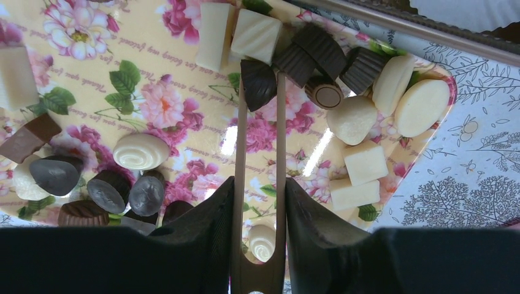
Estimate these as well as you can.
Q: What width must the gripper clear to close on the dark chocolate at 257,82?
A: About 0.8 inches across.
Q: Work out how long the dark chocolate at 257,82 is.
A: around 1.1 inches
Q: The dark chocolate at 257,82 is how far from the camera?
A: Close to 5.8 inches.
